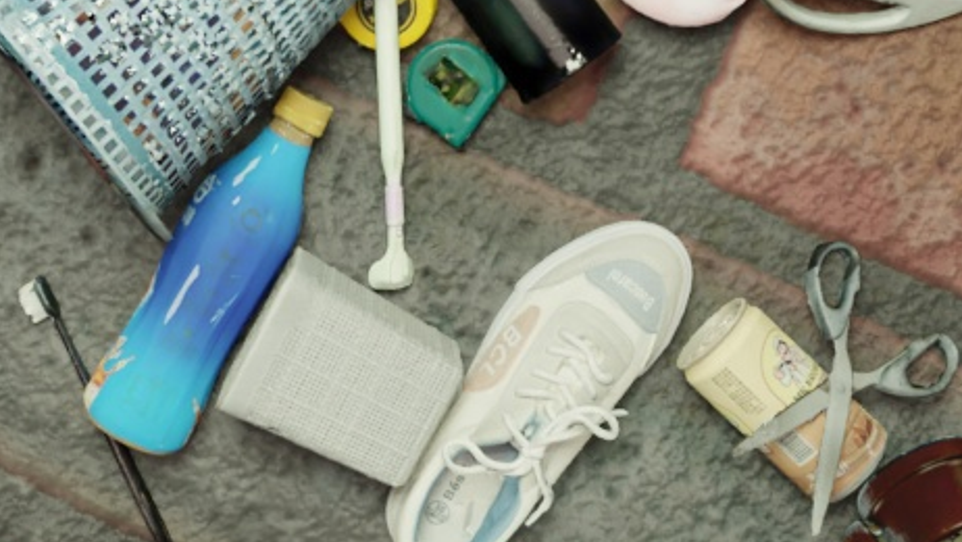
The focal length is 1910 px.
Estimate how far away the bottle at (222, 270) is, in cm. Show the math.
Edge pixels: (317, 99), (122, 444)
Actual size across the line of sight ≈ 22.5 cm
Size in pixels = √((317 − 122)² + (444 − 99)²) = 396 px
Distance from the camera = focal length × actual size ÷ size in pixels = 1910 × 22.5 ÷ 396 = 108.5 cm
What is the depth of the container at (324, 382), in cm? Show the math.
Edge pixels: (252, 323), (438, 426)
Actual size across the line of sight ≈ 12.0 cm
Size in pixels = √((438 − 252)² + (426 − 323)²) = 213 px
Distance from the camera = focal length × actual size ÷ size in pixels = 1910 × 12.0 ÷ 213 = 107.6 cm
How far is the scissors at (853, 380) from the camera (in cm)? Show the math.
Edge pixels: (957, 345), (810, 514)
Actual size across the line of sight ≈ 12.6 cm
Size in pixels = √((957 − 810)² + (514 − 345)²) = 224 px
Distance from the camera = focal length × actual size ÷ size in pixels = 1910 × 12.6 ÷ 224 = 107.4 cm
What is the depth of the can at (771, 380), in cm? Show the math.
Edge pixels: (700, 323), (864, 481)
Actual size across the line of sight ≈ 13.0 cm
Size in pixels = √((864 − 700)² + (481 − 323)²) = 228 px
Distance from the camera = focal length × actual size ÷ size in pixels = 1910 × 13.0 ÷ 228 = 108.9 cm
